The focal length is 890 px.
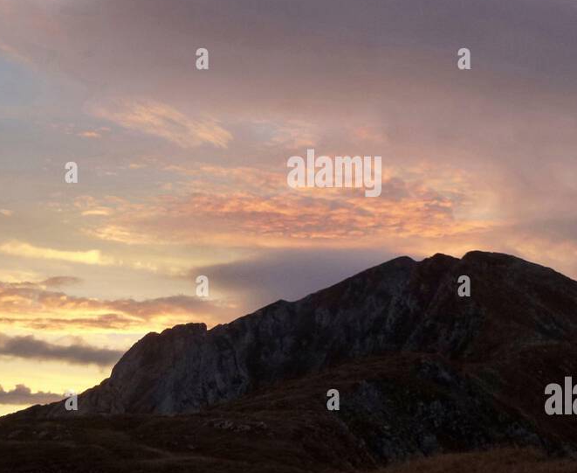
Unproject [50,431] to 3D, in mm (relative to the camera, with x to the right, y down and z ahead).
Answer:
(-12673, 10412, 48486)

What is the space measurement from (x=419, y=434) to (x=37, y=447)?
26.8m

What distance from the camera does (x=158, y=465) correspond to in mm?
38996

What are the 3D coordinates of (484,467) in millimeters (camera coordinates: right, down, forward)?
(7215, 8473, 32505)

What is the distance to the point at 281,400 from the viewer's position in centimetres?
5812

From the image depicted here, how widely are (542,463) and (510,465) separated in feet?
3.86

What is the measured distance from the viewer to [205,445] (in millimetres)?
44910

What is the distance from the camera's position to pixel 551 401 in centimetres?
7827

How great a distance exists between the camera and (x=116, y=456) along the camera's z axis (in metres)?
41.2

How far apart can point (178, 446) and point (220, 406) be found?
23425mm

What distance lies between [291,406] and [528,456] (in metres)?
23.2

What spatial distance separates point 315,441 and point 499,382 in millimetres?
33656

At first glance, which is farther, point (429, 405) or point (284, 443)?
point (429, 405)

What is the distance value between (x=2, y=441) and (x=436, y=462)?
21604mm

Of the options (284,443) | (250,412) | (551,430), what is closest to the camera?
(284,443)

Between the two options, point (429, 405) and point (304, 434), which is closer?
point (304, 434)

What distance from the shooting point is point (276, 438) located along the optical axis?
47.1m

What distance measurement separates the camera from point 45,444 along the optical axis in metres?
43.1

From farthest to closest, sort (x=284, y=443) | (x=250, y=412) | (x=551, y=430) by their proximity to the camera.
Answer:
(x=551, y=430), (x=250, y=412), (x=284, y=443)

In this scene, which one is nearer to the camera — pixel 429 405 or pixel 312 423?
pixel 312 423

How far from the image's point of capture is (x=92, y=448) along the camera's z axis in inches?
1667

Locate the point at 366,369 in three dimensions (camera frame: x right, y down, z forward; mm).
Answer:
(5879, 10027, 66980)

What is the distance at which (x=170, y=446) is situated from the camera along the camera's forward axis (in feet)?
149
